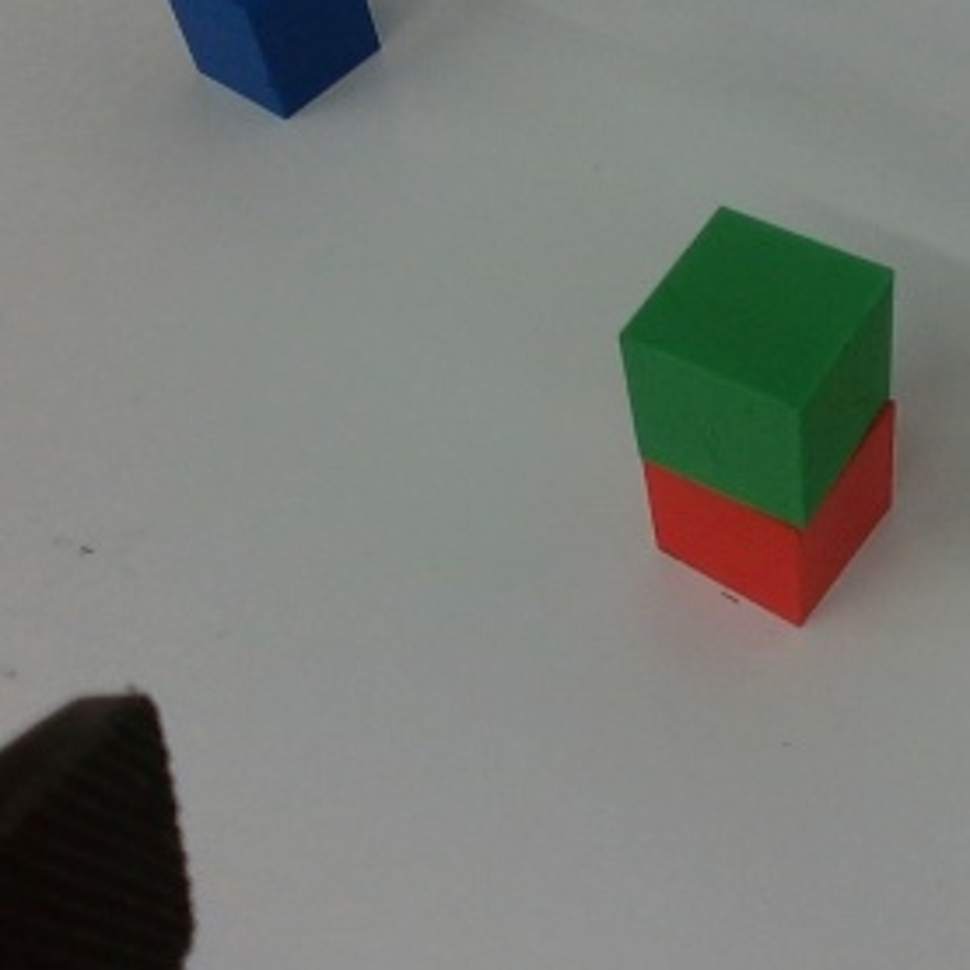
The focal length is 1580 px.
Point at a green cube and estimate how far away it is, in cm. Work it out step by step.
Location: (758, 330)
Endpoints: (703, 481), (810, 238)
Size in the image = sqrt((810 - 703)^2 + (481 - 238)^2) = 266 px
Real size ≈ 7.0 cm
Distance from the camera = focal length * real size / size in the image = 1580 * 7.0 / 266 = 41.6 cm
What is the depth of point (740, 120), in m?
0.583
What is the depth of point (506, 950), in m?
0.406
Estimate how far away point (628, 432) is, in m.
0.500
